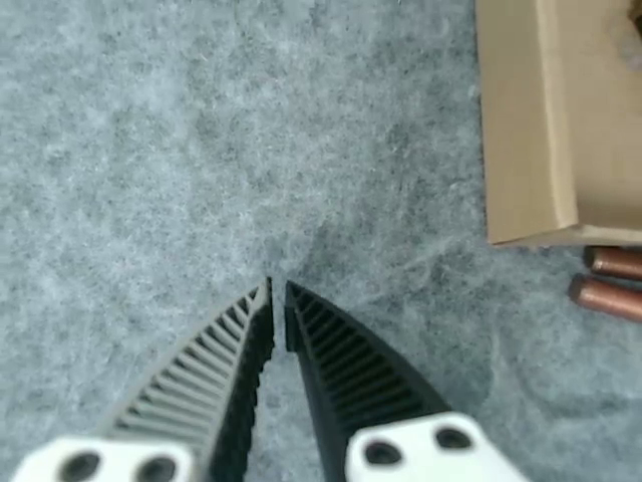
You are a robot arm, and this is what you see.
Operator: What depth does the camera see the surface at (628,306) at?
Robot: Roughly 0.150 m
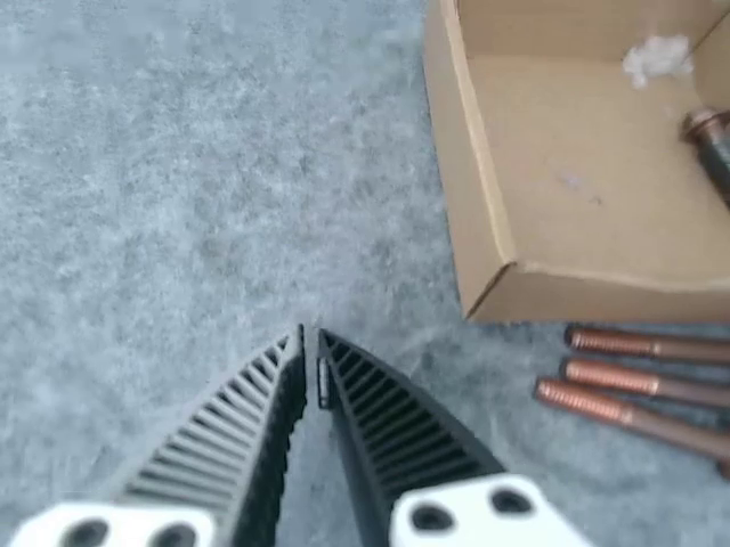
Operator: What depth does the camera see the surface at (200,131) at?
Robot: Roughly 0.228 m
